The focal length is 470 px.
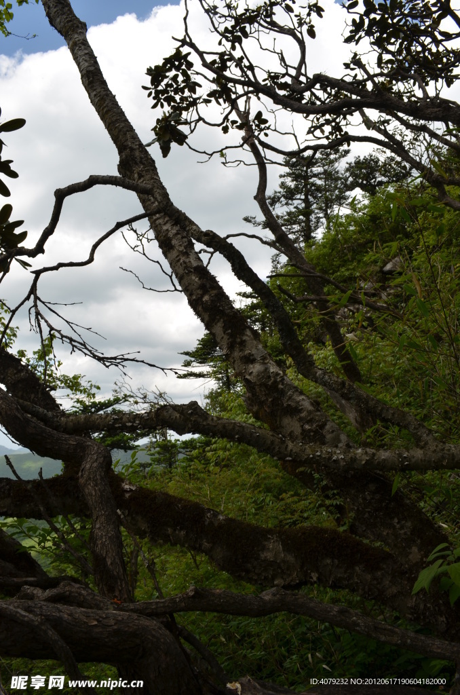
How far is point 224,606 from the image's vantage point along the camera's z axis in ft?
7.54

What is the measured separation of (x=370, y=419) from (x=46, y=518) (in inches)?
121

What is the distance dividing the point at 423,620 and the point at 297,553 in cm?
78

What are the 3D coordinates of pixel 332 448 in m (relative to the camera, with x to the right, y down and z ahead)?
(0.61, 0.61, 2.85)

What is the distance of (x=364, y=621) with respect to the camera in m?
2.40

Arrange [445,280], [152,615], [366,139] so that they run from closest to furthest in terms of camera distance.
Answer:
[152,615]
[445,280]
[366,139]

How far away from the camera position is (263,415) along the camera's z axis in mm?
3490

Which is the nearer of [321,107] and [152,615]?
[152,615]

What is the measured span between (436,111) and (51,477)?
3.75m

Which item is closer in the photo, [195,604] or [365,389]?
[195,604]

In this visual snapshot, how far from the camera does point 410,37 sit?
16.0ft

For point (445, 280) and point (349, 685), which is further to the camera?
point (445, 280)

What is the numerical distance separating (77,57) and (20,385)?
138 inches

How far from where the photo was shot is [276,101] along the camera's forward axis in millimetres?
4094

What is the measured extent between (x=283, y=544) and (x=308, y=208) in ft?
79.5

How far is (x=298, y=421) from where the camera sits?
3273mm

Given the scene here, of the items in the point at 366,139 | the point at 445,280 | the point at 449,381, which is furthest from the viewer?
the point at 366,139

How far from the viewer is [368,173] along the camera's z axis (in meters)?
23.7

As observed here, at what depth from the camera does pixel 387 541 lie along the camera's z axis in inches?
114

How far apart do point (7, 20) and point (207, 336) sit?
13.9 m

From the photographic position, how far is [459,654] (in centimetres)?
226

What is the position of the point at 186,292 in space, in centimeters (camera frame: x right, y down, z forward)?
(-35, -45, 389)

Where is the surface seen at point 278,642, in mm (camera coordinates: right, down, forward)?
(398, 2418, 3885)
